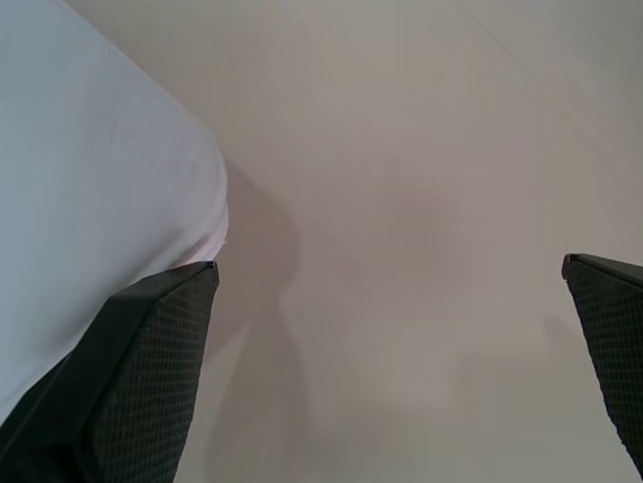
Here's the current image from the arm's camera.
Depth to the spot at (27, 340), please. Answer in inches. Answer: 3.4in
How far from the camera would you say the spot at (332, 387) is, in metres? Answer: 0.137m
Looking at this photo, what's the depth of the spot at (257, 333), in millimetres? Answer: 134mm
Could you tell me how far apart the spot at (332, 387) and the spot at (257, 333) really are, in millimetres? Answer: 25mm
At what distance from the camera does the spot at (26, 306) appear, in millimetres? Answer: 88mm
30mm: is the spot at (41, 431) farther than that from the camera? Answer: yep
